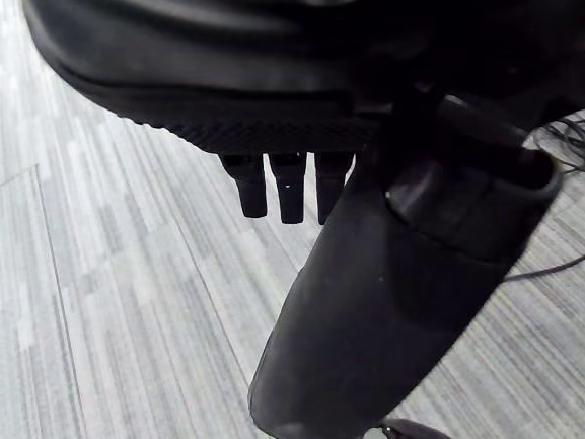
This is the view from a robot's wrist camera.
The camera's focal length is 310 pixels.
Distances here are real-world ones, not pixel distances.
What's the as-the-crow-flies distance from the spot at (161, 297) to the spot at (322, 395)? Answer: approx. 26.2 inches
How far away does the spot at (534, 243) sit from the point where this was shot? Answer: approx. 20.6 inches
Report the depth value at the spot at (270, 227). Answer: approx. 26.8 inches
What's the distance between the spot at (154, 266) and the spot at (534, 243)? Answer: approx. 30.6 inches
Quick sanity check: the spot at (161, 297) more than 20 inches out from the camera? Answer yes or no. Answer: yes
Say the depth of the spot at (154, 266). Answer: approx. 28.3 inches
Find the distance between the spot at (322, 395) and the camera. Answer: approx. 3.5 inches
